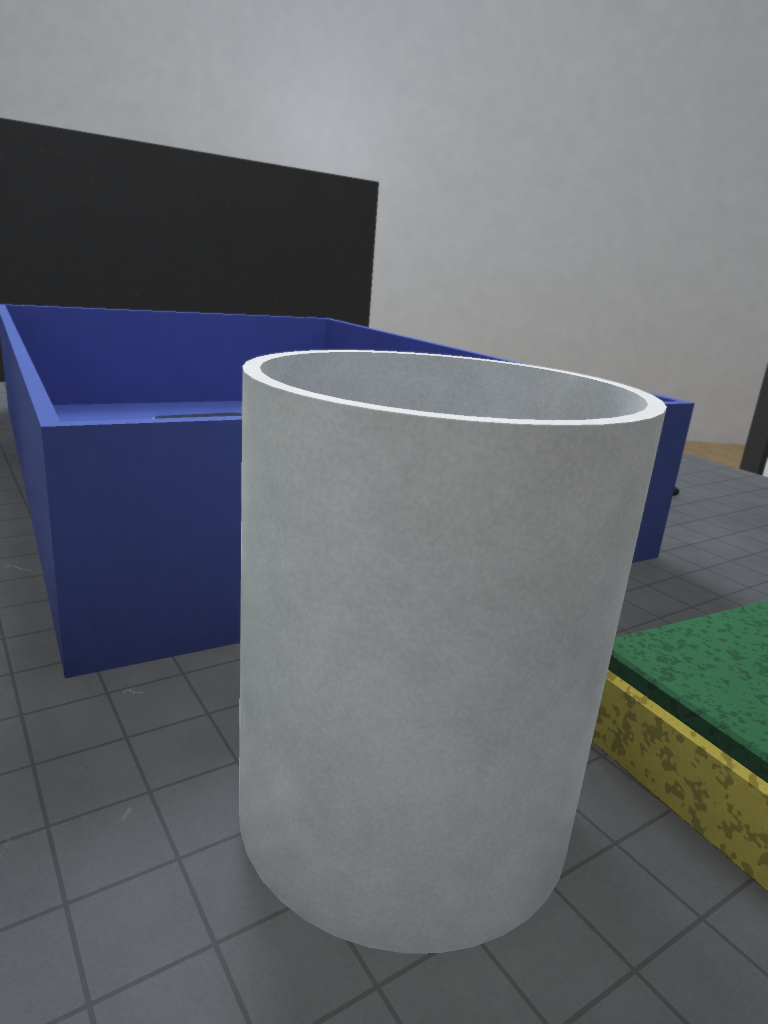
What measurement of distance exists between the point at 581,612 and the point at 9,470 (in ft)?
1.160

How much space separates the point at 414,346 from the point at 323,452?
396 mm

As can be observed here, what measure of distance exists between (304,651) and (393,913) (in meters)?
0.053

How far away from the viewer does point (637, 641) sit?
7.17 inches

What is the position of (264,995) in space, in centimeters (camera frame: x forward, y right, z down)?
(11.6, -2.1, 8.4)

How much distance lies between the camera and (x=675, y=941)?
0.132 meters

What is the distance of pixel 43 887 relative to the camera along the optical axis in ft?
0.433

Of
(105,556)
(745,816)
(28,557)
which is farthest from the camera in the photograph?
(28,557)

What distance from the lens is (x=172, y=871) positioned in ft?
0.452

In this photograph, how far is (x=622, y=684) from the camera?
17.5 cm

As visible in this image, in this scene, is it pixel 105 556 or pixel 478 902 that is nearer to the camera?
pixel 478 902

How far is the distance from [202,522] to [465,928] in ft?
0.417

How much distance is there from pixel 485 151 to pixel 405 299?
821mm

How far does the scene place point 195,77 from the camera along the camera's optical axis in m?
3.231

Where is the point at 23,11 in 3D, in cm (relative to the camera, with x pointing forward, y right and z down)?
(310.3, -166.7, -231.4)

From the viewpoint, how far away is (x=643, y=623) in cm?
25.8

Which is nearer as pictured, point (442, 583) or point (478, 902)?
point (442, 583)

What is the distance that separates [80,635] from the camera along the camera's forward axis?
19.4 cm

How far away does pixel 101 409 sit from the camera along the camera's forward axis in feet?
1.675

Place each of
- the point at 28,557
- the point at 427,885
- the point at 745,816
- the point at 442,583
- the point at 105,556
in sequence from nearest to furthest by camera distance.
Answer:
the point at 442,583
the point at 427,885
the point at 745,816
the point at 105,556
the point at 28,557

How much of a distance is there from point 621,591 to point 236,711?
11.6 centimetres

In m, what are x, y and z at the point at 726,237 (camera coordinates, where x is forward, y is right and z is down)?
(3.624, 1.849, -1.482)

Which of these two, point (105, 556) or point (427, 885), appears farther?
point (105, 556)
